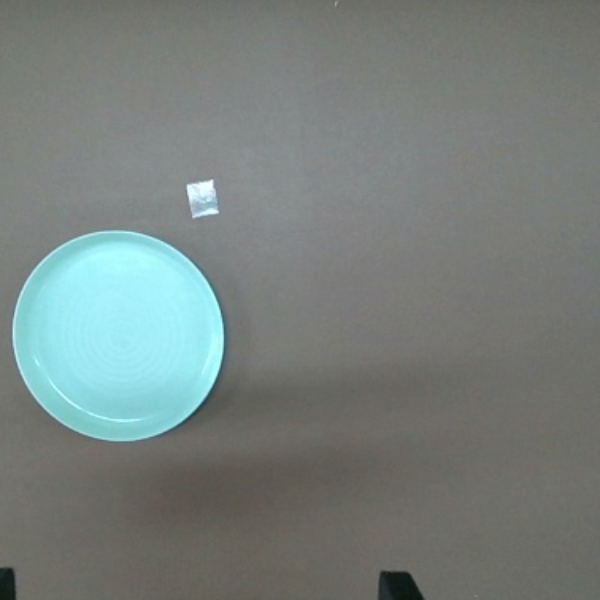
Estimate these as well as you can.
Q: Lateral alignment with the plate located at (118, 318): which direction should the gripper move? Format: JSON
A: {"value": "left"}
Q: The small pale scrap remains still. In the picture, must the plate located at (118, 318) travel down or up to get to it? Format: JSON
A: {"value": "up"}
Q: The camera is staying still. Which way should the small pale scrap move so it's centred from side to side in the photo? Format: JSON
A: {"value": "right"}
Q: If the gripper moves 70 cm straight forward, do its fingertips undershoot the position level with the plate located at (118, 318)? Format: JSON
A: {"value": false}
